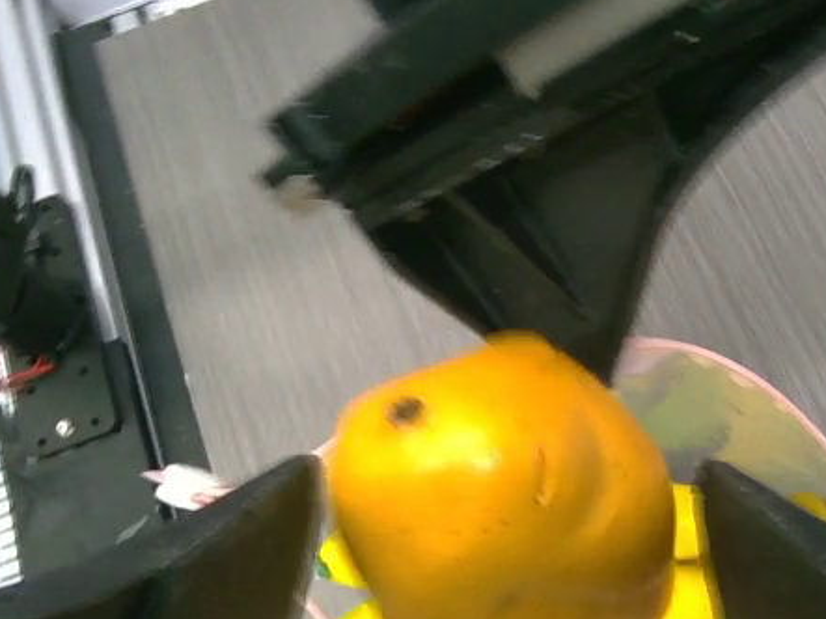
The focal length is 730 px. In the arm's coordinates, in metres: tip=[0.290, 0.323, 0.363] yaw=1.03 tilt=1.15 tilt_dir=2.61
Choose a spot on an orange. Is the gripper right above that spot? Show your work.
Orange: pixel (496, 537)
Where the gripper would land: (505, 475)
Error right in the picture ≈ -0.001 m
Error up in the picture ≈ -0.014 m
Picture right, in the arm's axes = (cos(yaw), sin(yaw)) = (cos(1.03), sin(1.03)) = (0.515, 0.857)
Picture up, in the arm's axes = (-sin(yaw), cos(yaw)) = (-0.857, 0.515)
Move = error right · picture right + error up · picture up = -0.001 · (0.515, 0.857) + (-0.014) · (-0.857, 0.515) = (0.011, -0.008) m
Goal = tip + move = (0.290, 0.323) + (0.011, -0.008) = (0.301, 0.315) m
Length of the move = √(0.011² + (-0.008)²) = 0.014 m
Lined up (within 0.02 m)? 0.014 < 0.02, so yes
